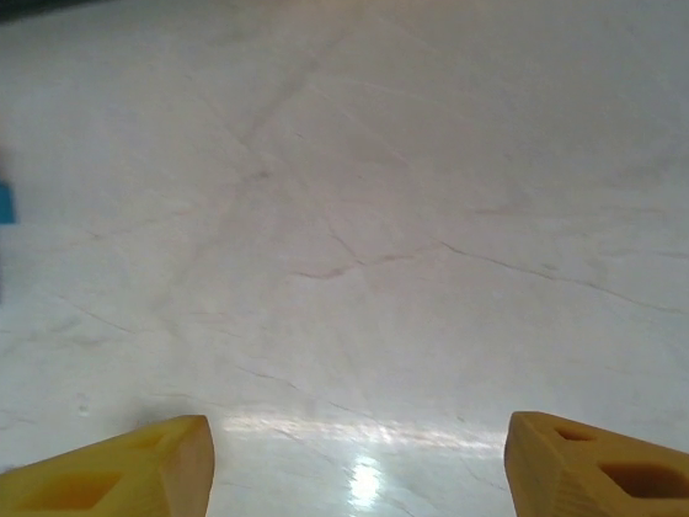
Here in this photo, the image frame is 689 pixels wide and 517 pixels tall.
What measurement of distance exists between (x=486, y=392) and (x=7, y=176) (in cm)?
26.3

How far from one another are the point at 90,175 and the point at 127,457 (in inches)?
8.07

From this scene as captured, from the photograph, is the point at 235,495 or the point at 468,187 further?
the point at 235,495

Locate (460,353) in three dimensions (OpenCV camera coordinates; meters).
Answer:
(0.048, 0.039, 0.198)

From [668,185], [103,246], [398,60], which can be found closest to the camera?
[668,185]

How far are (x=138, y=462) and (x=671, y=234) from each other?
18.5 centimetres

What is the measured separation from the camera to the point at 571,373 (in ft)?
0.61

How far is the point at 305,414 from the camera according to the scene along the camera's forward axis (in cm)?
22.0

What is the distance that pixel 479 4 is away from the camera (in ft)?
0.60

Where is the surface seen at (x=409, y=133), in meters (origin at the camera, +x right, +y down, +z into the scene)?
(0.026, -0.051, 0.196)

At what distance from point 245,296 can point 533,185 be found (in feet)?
0.43

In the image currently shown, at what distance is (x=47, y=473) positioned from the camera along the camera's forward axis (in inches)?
2.74

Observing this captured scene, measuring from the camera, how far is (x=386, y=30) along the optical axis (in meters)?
0.20

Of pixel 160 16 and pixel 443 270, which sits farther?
pixel 160 16

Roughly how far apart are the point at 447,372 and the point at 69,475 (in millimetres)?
155

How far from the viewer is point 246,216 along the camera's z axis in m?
0.22

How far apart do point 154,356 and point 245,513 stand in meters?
0.09

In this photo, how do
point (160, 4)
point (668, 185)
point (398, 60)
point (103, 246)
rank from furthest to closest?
1. point (103, 246)
2. point (160, 4)
3. point (398, 60)
4. point (668, 185)

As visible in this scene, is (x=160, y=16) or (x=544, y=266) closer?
(x=544, y=266)

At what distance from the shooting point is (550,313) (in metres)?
0.19

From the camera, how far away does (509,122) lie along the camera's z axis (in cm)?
18.5

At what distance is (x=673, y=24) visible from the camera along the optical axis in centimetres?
16.7

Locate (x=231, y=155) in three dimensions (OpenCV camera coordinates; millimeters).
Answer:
(-51, -46, 219)
